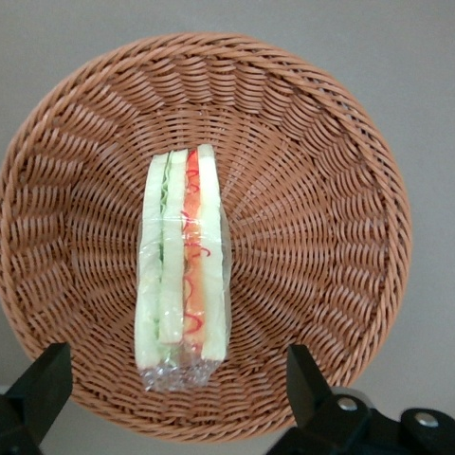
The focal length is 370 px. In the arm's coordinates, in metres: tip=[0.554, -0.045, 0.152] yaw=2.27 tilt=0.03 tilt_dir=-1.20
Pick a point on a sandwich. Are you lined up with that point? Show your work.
Sandwich: pixel (184, 261)
Where the gripper would land: (187, 323)
Gap right in the image ≈ -0.002 m
Gap up in the image ≈ 0.028 m
Image right, in the arm's axes = (cos(yaw), sin(yaw)) = (cos(2.27), sin(2.27)) = (-0.644, 0.765)
Image up, in the arm's axes = (-sin(yaw), cos(yaw)) = (-0.765, -0.644)
Move = gap right × image right + gap up × image up = -0.002 × (-0.644, 0.765) + 0.028 × (-0.765, -0.644) = (-0.020, -0.020) m
New position = tip + move = (0.554, -0.045) + (-0.020, -0.020) = (0.534, -0.065) m
Distance to move = √((-0.020)² + (-0.020)²) = 0.028 m
Lined up (within 0.02 m)? 0.028 ≥ 0.02, so no
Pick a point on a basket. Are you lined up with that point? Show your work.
Basket: pixel (319, 236)
Where the gripper would land: (187, 323)
Gap right in the image ≈ 0.097 m
Gap up in the image ≈ 0.028 m
Image right, in the arm's axes = (cos(yaw), sin(yaw)) = (cos(2.27), sin(2.27)) = (-0.644, 0.765)
Image up, in the arm's axes = (-sin(yaw), cos(yaw)) = (-0.765, -0.644)
Move = gap right × image right + gap up × image up = 0.097 × (-0.644, 0.765) + 0.028 × (-0.765, -0.644) = (-0.084, 0.056) m
New position = tip + move = (0.554, -0.045) + (-0.084, 0.056) = (0.470, 0.011) m
Distance to move = √((-0.084)² + 0.056²) = 0.101 m
Lined up (within 0.02 m)? 0.101 ≥ 0.02, so no
